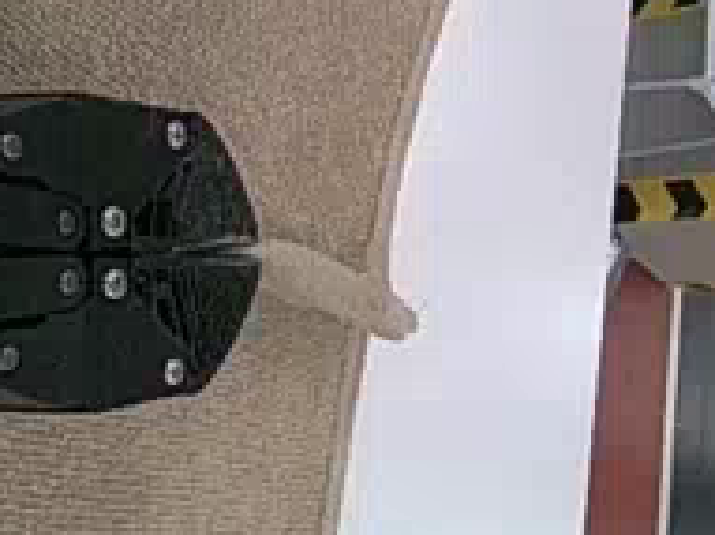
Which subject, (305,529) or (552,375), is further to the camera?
(552,375)

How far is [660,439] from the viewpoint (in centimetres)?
281.7

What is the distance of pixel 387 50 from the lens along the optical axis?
28.4cm

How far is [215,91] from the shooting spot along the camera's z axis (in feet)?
0.764

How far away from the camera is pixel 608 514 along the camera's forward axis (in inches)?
96.85

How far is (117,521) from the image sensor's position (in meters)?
0.210

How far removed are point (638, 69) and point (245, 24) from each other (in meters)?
2.266

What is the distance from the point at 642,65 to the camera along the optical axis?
226.6cm

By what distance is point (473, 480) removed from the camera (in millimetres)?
333

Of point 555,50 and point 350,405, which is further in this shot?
point 555,50

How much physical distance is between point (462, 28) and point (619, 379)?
2.405m

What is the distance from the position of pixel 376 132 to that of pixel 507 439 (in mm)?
154

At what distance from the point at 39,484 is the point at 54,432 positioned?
1.1cm

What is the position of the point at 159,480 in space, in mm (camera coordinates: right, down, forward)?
(-48, 53, 218)

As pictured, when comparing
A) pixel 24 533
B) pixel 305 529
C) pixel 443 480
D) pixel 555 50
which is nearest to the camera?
pixel 24 533

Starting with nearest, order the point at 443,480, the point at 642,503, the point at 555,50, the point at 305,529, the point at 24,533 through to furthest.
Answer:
the point at 24,533 < the point at 305,529 < the point at 443,480 < the point at 555,50 < the point at 642,503

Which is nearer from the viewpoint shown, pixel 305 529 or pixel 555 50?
pixel 305 529

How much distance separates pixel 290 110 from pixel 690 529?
330.6 centimetres

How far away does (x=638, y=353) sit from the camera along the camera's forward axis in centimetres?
267.4

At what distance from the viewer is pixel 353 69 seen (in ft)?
0.893

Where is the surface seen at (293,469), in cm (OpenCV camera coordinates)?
(-1.7, 5.9, 24.8)

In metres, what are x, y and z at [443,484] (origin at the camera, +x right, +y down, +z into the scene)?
(0.034, 0.084, 0.318)
